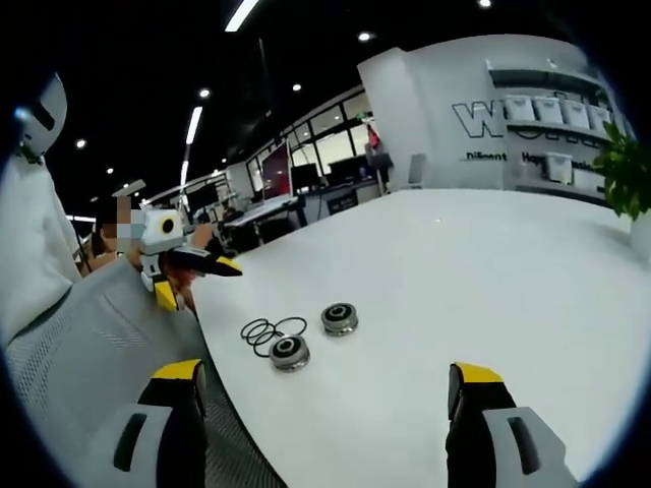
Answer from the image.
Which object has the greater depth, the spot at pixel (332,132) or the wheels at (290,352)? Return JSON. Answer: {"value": "spot at pixel (332,132)"}
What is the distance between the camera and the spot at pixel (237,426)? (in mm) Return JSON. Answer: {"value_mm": 143}
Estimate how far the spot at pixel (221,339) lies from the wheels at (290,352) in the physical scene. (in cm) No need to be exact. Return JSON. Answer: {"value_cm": 14}
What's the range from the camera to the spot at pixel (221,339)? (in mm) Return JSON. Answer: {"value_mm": 268}
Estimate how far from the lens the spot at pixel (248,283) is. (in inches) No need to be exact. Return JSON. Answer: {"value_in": 17}
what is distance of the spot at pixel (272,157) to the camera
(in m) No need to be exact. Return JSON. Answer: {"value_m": 0.86}
